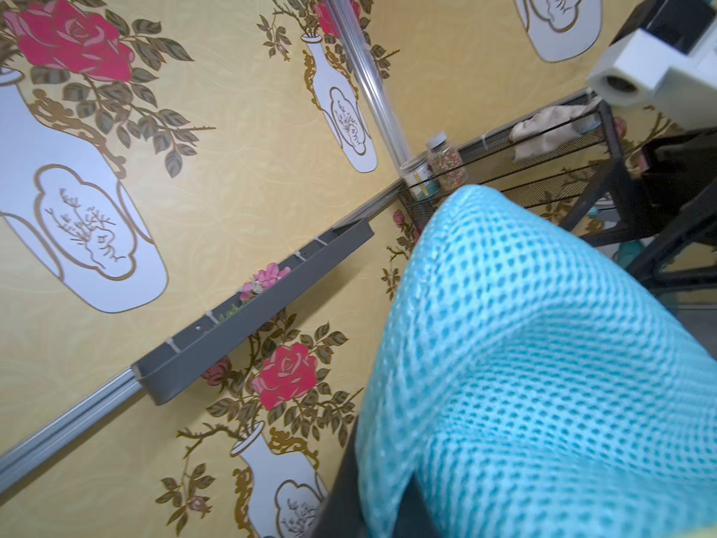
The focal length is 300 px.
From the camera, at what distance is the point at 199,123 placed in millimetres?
542

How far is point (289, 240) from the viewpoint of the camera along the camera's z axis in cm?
62.6

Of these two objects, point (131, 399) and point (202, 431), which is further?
point (202, 431)

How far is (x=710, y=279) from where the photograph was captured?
0.146m

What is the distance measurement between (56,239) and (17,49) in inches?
9.42

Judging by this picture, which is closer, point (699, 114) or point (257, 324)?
point (699, 114)

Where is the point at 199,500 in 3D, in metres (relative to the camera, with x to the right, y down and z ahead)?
(-0.245, 0.335, 0.485)

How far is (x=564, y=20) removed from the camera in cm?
50.3

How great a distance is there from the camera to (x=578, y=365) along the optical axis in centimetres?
8.2

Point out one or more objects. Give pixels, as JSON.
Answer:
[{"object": "mesh", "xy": [543, 372]}]

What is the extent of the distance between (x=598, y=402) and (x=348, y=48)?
0.910 meters

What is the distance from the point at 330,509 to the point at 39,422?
52.2 centimetres

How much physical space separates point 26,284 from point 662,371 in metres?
0.588

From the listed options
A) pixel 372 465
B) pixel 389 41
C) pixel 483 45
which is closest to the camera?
pixel 372 465

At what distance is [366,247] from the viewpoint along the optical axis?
759mm

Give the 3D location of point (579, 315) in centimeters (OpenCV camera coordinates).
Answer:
(5.7, 1.1, 7.5)

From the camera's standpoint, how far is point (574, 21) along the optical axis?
0.496 metres

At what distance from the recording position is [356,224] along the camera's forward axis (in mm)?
543
